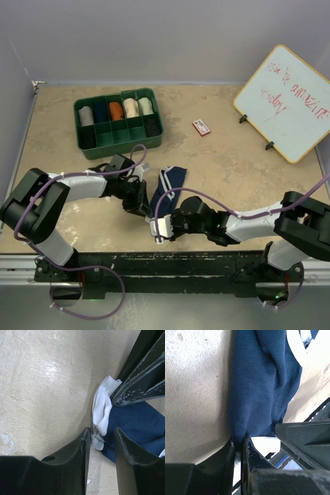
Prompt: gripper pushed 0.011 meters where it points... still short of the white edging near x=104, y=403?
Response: yes

